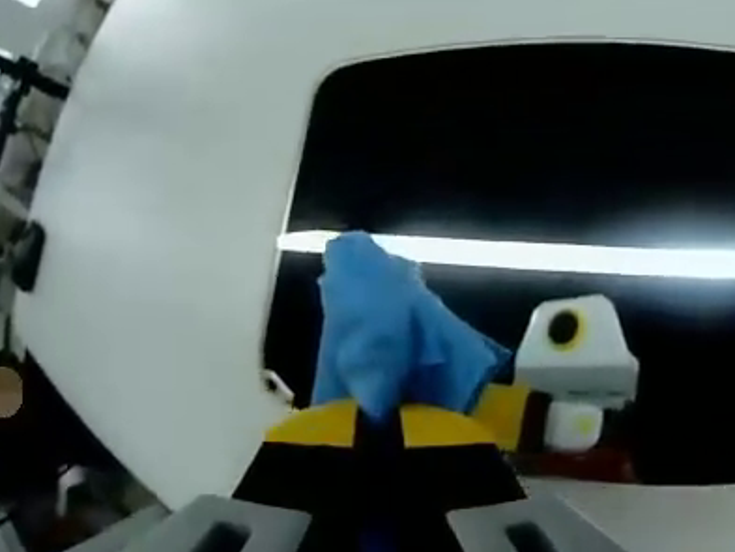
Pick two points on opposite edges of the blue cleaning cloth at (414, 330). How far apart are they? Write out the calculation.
Actual span ≈ 4.7 cm
Edges: (325, 324), (483, 335)
Apparent span = √((483 - 325)² + (335 - 324)²) = 158 px
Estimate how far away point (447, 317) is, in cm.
11.1
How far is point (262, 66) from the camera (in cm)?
22.4
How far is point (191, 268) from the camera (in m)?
0.207
